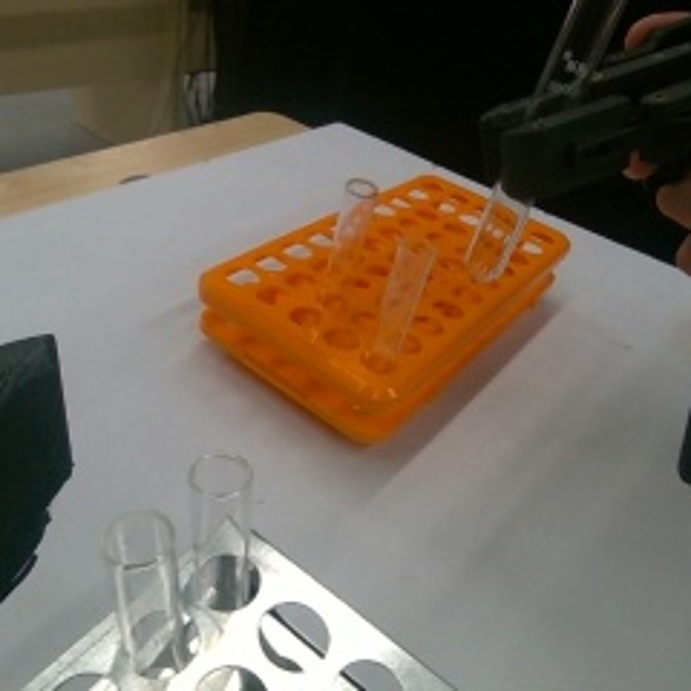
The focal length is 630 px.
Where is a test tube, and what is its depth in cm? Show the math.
Pixel: (220, 470)
Opposite edges: (194, 531), (249, 531)
Apparent size = 249 - 194 = 55 px
Real size ~ 1.3 cm
Distance from the camera = focal length * real size / apparent size = 630 * 1.3 / 55 = 14.9 cm
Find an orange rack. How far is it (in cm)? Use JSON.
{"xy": [300, 349], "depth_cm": 29.5}
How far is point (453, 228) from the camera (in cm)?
42.0
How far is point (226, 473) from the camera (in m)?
0.152
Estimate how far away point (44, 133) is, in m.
2.066
